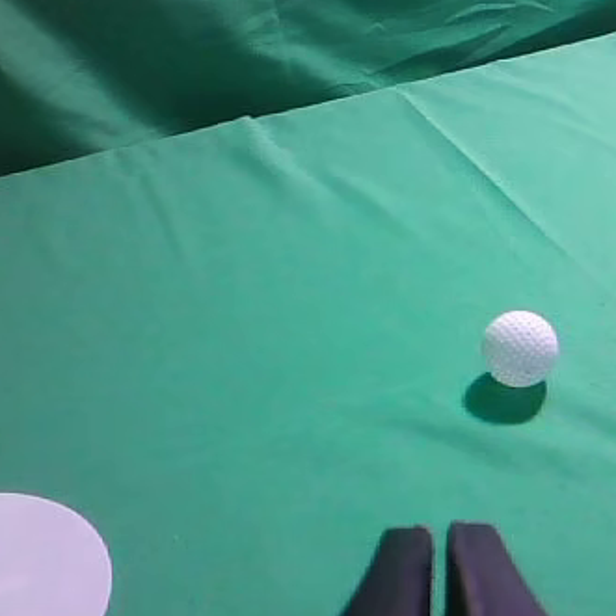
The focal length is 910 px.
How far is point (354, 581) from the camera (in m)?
0.397
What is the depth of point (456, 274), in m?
0.569
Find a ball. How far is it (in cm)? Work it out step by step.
Location: (520, 339)
Endpoints: (482, 348), (557, 348)
Span in the image = 557 − 482 = 75 px
True span ≈ 3.8 cm
Depth = focal length × true span / span in the image = 910 × 3.8 / 75 = 46.1 cm
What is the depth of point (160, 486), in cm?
44.5
